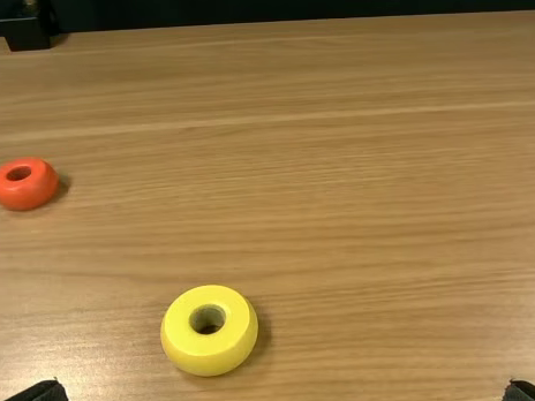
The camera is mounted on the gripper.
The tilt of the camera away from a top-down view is 50 deg.
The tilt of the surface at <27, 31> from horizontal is 83 deg.
